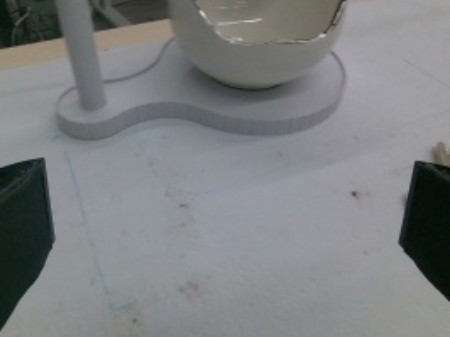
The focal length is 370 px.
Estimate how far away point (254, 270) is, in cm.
20.7
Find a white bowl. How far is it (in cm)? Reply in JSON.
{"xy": [257, 0], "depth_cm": 33.4}
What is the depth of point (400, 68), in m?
0.357
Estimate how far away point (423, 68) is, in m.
0.359
